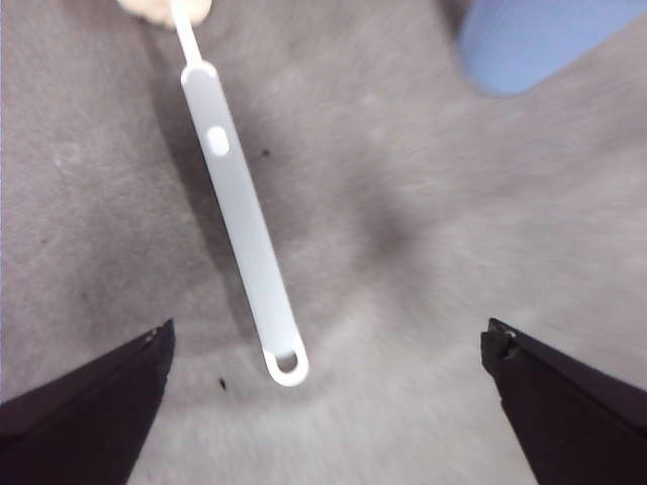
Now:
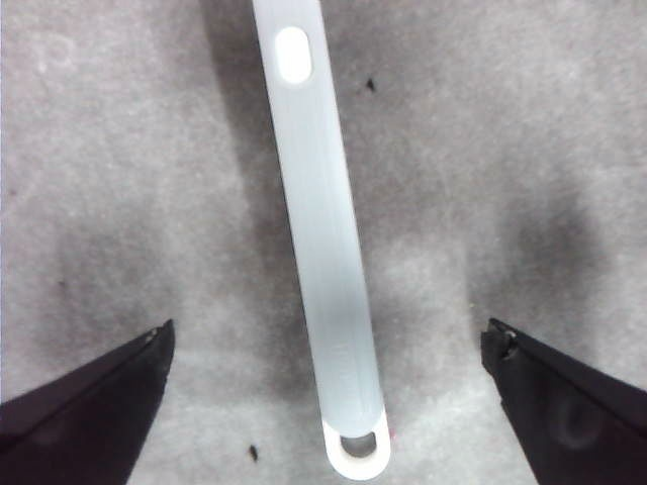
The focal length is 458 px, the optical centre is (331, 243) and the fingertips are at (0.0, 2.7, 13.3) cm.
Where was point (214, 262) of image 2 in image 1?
[182, 267]
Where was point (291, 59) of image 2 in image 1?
[218, 143]
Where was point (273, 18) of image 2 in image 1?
[204, 122]
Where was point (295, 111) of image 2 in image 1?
[224, 171]
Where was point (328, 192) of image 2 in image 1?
[249, 216]
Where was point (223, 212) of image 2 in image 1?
[185, 236]
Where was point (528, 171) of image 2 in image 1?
[363, 191]
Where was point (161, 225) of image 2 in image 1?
[145, 250]
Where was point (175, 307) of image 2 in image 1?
[160, 299]
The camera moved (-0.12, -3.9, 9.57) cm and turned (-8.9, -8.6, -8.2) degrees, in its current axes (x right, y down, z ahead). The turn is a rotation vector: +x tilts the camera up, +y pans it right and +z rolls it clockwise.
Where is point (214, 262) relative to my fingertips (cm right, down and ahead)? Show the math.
In image 1: (182, 267)
Lens distortion: small
Corrected for the turn = (182, 267) rotated by (8.9, 8.6, 8.2) degrees = (257, 180)
Parallax in y = 180 - 262 = -82 px
Pixels from centre = 180 - 243 = -63 px
Depth = (focal length × move down - pixels from centre × move ahead) / parallax = (458 × (-3.9) - (-63) × 9.57) / (-82) = (-1786.2 - (-602.91)) / (-82) = -1183.29 / (-82) = 14.4 cm
Right of the camera = (x - centre x) × depth / focal length = (214 - 331) × 14.4 / 458 = -3.7 cm
Down from the camera = (y - centre y) × depth / focal length = (262 - 243) × 14.4 / 458 = 0.6 cm
From the fingertips = (right, down, depth) - fingertips = (-3.7, 0.6, 14.4) - (0.0, 2.7, 13.3) = (-3.7, -2.1, 1.1) cm
Between the fingers? no
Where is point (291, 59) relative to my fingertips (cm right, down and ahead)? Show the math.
In image 1: (218, 143)
Lens distortion: small
Corrected for the turn = (218, 143) rotated by (8.9, 8.6, 8.2) degrees = (306, 58)
Parallax in x = 306 - 291 = 15 px
Pixels from centre = 306 - 331 = -25 px
Depth = (focal length × move right - pixels from centre × move ahead) / parallax = (458 × (-0.12) - (-25) × 9.57) / 15 = (-54.96 - (-239.25)) / 15 = 184.29 / 15 = 12.3 cm
Right of the camera = (x - centre x) × depth / focal length = (291 - 331) × 12.3 / 458 = -1.1 cm
Down from the camera = (y - centre y) × depth / focal length = (59 - 243) × 12.3 / 458 = -4.9 cm
From the fingertips = (right, down, depth) - fingertips = (-1.1, -4.9, 12.3) - (0.0, 2.7, 13.3) = (-1.1, -7.6, -1.0) cm
Between the fingers? no
